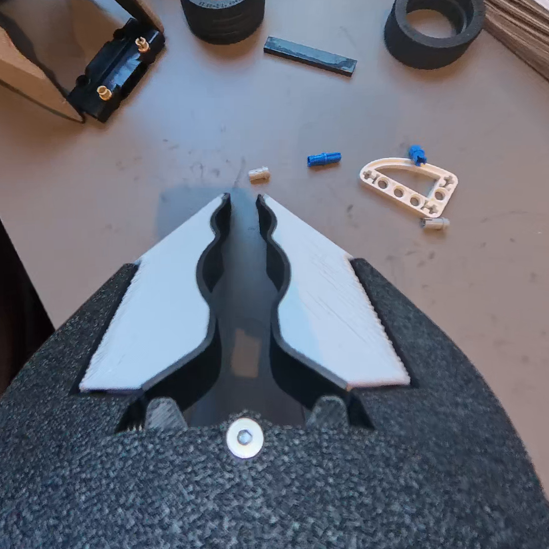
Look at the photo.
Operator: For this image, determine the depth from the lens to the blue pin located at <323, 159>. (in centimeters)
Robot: about 14.8 centimeters
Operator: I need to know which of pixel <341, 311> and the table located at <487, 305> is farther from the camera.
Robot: the table located at <487, 305>
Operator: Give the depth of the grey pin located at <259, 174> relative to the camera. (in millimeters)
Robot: about 148 millimeters
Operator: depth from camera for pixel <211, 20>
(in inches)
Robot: about 5.5 inches
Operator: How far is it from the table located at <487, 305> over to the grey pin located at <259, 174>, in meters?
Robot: about 0.115 meters
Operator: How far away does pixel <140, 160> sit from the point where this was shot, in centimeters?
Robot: about 15.2 centimeters
